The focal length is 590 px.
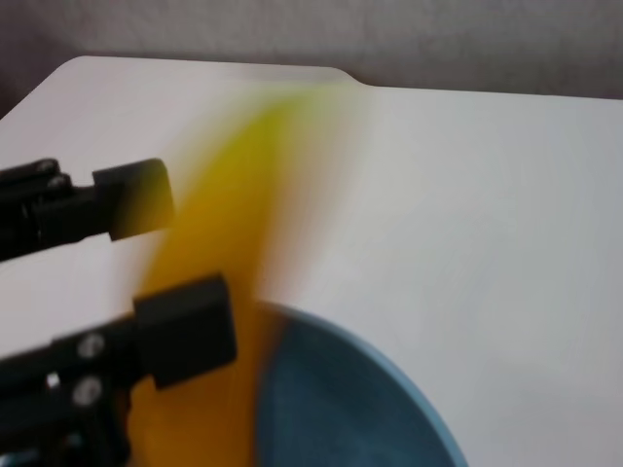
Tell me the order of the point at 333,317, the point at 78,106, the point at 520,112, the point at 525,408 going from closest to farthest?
the point at 525,408, the point at 333,317, the point at 520,112, the point at 78,106

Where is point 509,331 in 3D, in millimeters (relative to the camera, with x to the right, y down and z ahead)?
(105, 53, 325)

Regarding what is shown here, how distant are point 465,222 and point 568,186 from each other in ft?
0.23

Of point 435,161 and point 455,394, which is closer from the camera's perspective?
point 455,394

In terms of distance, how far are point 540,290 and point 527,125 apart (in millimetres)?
146

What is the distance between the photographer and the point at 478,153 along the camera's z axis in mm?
422

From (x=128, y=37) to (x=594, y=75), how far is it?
464 mm

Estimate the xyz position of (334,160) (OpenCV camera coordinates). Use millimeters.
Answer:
(13, -58, 457)

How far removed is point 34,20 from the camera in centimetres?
69.4

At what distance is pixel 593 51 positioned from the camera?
1.432 feet

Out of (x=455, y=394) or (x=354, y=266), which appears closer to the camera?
(x=455, y=394)

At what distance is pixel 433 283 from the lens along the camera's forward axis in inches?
14.09

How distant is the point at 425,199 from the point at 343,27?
19.4 cm

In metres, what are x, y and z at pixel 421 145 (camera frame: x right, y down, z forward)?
(0.078, -0.067, 0.443)

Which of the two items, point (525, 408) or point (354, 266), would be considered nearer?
point (525, 408)

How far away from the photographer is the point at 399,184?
0.42m

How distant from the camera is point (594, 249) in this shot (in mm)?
346

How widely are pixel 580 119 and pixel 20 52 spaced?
2.202 feet

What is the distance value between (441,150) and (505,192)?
2.52 inches

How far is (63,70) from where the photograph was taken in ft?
2.25

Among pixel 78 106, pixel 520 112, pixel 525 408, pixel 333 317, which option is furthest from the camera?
pixel 78 106

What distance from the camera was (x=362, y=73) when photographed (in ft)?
1.77

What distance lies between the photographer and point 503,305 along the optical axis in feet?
1.10
